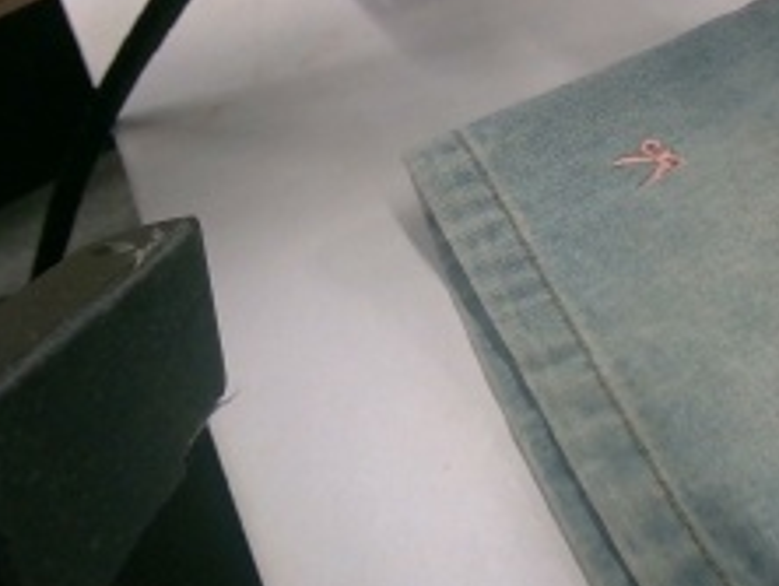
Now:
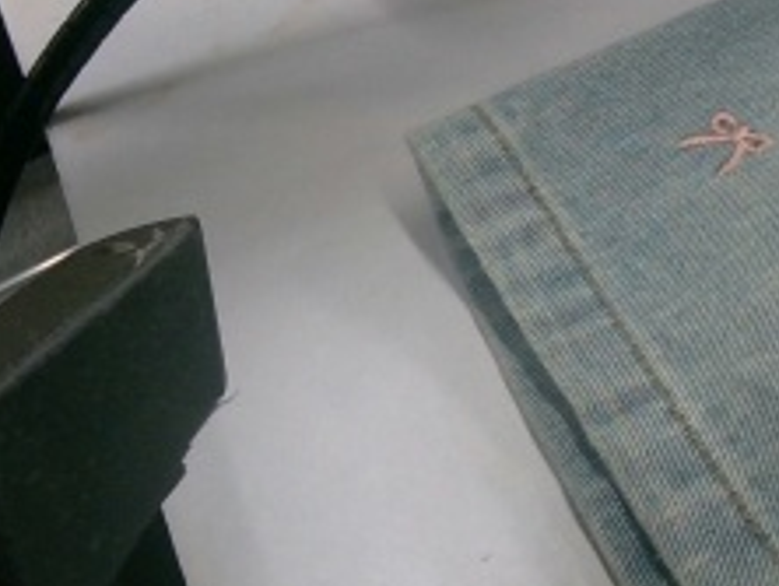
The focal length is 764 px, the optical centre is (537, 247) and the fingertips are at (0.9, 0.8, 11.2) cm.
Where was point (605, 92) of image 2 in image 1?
[558, 121]
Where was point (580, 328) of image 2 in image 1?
[526, 301]
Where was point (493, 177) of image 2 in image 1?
[466, 186]
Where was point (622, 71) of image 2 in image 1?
[572, 104]
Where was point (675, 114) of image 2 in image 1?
[613, 138]
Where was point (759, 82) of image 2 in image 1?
[680, 114]
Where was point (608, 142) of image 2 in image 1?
[559, 160]
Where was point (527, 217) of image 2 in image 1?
[491, 217]
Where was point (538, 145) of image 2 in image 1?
[503, 162]
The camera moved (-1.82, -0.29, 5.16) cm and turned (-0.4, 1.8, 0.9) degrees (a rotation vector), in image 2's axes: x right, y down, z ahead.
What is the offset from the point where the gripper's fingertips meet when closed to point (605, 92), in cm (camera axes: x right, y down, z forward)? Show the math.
In image 1: (558, 121)
Lens distortion: small
With the camera's turn undone = (558, 121) rotated by (0.4, -1.8, -0.9) degrees = (532, 115)
Disparity in x = 532 − 605 = -73 px
Pixels from centre = 532 − 537 = -5 px
Depth = (focal length × move right − pixels from centre × move ahead) / disparity = (764 × (-1.82) − (-5) × 5.16) / (-73) = (-1390.48 − (-25.8)) / (-73) = -1364.68 / (-73) = 18.7 cm
Right of the camera = (x − centre x) × depth / focal length = (605 − 537) × 18.7 / 764 = 1.7 cm
Down from the camera = (y − centre y) × depth / focal length = (92 − 247) × 18.7 / 764 = -3.8 cm
From the fingertips = (right, down, depth) − fingertips = (1.7, -3.8, 18.7) − (0.9, 0.8, 11.2) = (0.8, -4.6, 7.5) cm
Between the fingers? no
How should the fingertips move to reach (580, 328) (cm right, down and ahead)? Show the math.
In image 1: (526, 301)
Lens distortion: small
With the camera's turn undone = (526, 301) rotated by (0.4, -1.8, -0.9) degrees = (503, 296)
Disparity in x = 503 − 580 = -77 px
Pixels from centre = 503 − 537 = -34 px
Depth = (focal length × move right − pixels from centre × move ahead) / disparity = (764 × (-1.82) − (-34) × 5.16) / (-77) = (-1390.48 − (-175.44)) / (-77) = -1215.04 / (-77) = 15.8 cm
Right of the camera = (x − centre x) × depth / focal length = (580 − 537) × 15.8 / 764 = 0.9 cm
Down from the camera = (y − centre y) × depth / focal length = (328 − 247) × 15.8 / 764 = 1.7 cm
From the fingertips = (right, down, depth) − fingertips = (0.9, 1.7, 15.8) − (0.9, 0.8, 11.2) = (0.0, 0.9, 4.6) cm
Between the fingers? no
